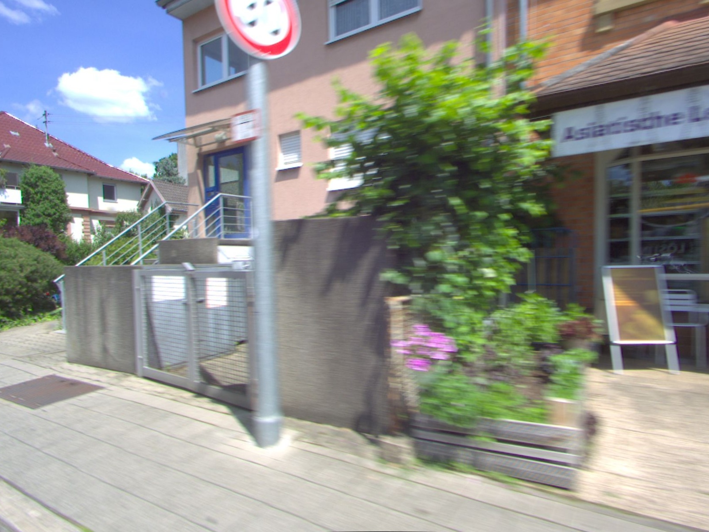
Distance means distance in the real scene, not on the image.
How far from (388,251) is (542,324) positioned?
7.47 feet

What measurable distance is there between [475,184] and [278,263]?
6.43 ft

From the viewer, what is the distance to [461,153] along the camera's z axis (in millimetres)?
3621

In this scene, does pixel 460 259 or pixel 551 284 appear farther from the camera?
pixel 551 284

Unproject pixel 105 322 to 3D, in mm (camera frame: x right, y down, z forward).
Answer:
(-3107, 682, 5624)

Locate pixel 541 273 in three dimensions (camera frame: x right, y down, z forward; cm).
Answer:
(253, 9, 572)

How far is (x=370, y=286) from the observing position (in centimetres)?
328

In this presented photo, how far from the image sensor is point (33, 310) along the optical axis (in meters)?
10.2

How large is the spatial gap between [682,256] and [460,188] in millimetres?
4110

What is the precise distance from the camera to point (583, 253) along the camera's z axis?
6.13 metres

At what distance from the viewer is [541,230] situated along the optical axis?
5.61 meters

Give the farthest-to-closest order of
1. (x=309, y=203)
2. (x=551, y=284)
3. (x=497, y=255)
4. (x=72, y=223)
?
(x=72, y=223), (x=309, y=203), (x=551, y=284), (x=497, y=255)

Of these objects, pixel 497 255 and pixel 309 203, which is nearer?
pixel 497 255

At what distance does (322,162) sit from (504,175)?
184 cm

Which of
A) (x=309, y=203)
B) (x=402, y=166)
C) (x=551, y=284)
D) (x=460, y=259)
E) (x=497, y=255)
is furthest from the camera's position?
(x=309, y=203)

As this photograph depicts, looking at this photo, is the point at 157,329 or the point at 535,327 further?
the point at 157,329

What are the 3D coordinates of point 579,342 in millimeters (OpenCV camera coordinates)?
(2139, 702, 4001)

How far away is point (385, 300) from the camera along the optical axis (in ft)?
10.6

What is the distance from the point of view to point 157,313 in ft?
17.4

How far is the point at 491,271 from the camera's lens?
15.4 feet

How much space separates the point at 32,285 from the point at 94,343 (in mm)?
5490

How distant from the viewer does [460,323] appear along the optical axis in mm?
3806

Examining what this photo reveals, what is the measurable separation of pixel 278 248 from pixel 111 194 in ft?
114
